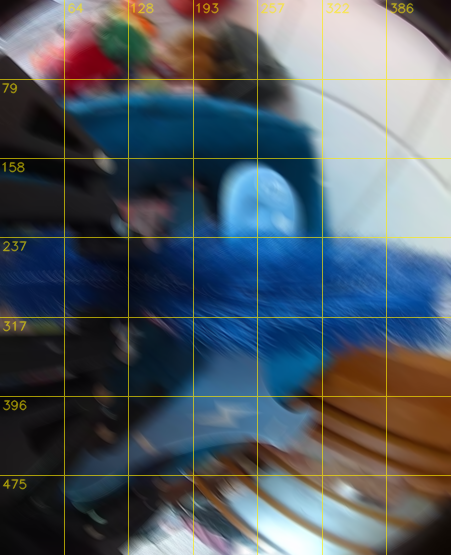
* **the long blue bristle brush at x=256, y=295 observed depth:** 8cm.
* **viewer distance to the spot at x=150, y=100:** 11cm.
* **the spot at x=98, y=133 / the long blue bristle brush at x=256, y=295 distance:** 17cm.
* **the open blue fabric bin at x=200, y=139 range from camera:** 20cm.
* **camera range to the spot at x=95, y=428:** 6cm.
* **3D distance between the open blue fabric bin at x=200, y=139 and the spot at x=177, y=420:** 25cm.
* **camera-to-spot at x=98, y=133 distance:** 12cm.
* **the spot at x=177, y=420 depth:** 10cm.
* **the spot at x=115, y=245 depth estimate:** 8cm.
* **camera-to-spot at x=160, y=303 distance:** 9cm.
